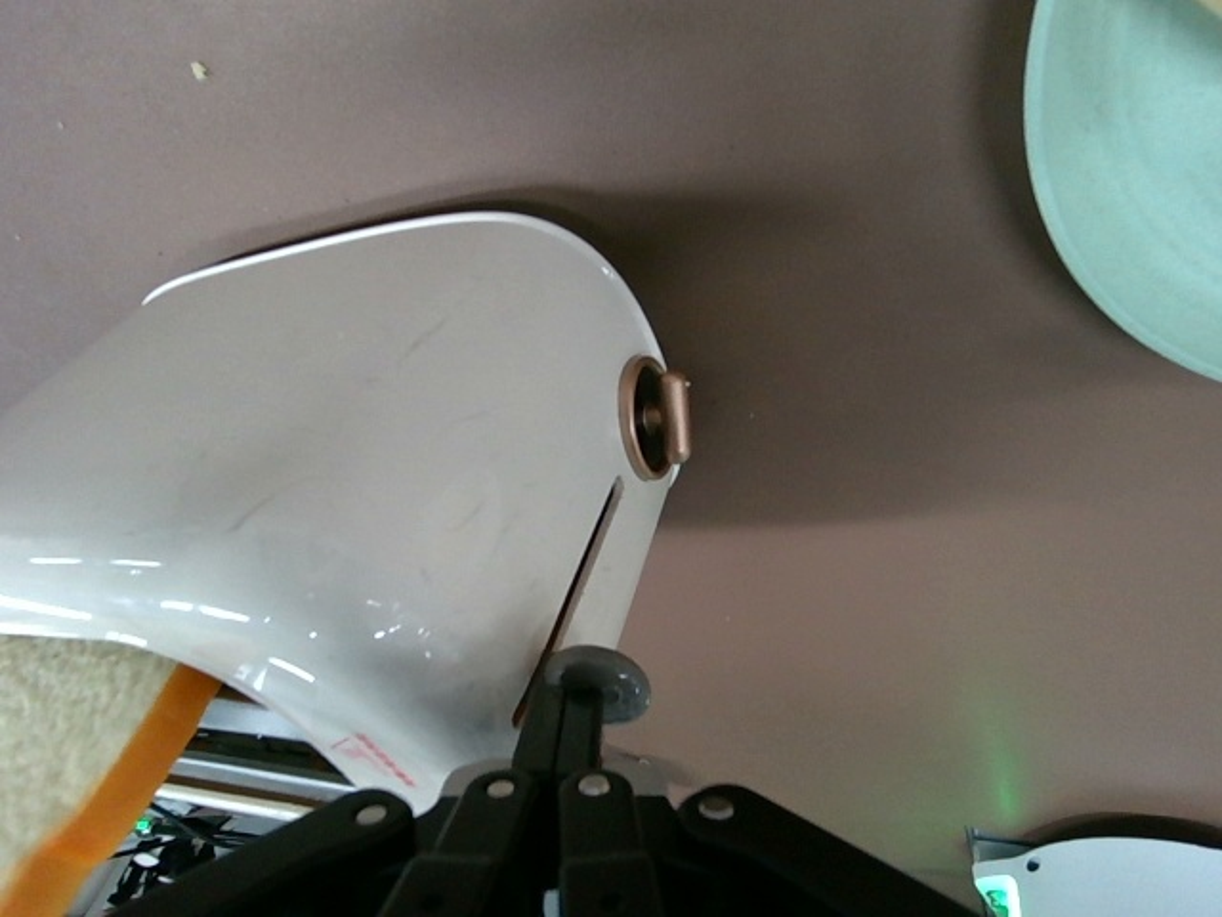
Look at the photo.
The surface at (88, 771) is 18 cm above the table.
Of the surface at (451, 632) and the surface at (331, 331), the surface at (331, 331) is lower.
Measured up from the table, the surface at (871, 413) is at 0 cm.
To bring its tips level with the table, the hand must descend 15 cm.
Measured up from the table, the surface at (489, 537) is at 12 cm.
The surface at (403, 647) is 15 cm above the table.
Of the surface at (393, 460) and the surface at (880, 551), the surface at (880, 551) is lower.
